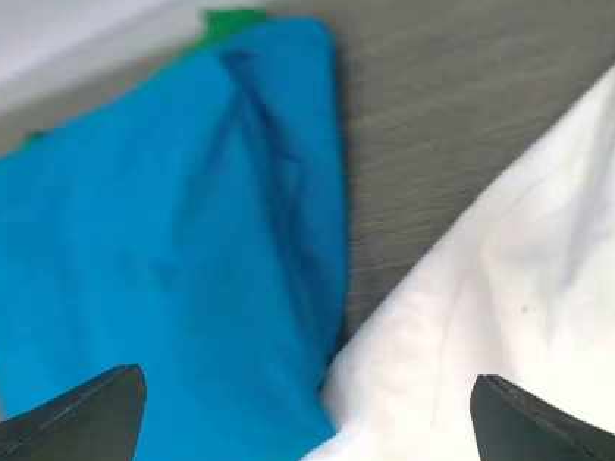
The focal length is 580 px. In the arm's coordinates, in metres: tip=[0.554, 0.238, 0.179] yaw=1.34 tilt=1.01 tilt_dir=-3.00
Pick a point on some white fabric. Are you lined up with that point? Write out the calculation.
White fabric: pixel (611, 275)
Where the gripper would land if lowered vertically: (446, 365)
Gap right in the picture ≈ 0.067 m
Gap up in the picture ≈ 0.038 m
Picture right, in the arm's axes = (cos(yaw), sin(yaw)) = (cos(1.34), sin(1.34)) = (0.229, 0.973)
Picture up, in the arm's axes = (-sin(yaw), cos(yaw)) = (-0.973, 0.229)
Move = gap right × picture right + gap up × picture up = 0.067 × (0.229, 0.973) + 0.038 × (-0.973, 0.229) = (-0.022, 0.074) m
Target = tip + move = (0.554, 0.238) + (-0.022, 0.074) = (0.532, 0.312) m
Distance to move = √((-0.022)² + 0.074²) = 0.077 m
Lined up (within 0.02 m)? 0.077 ≥ 0.02, so no
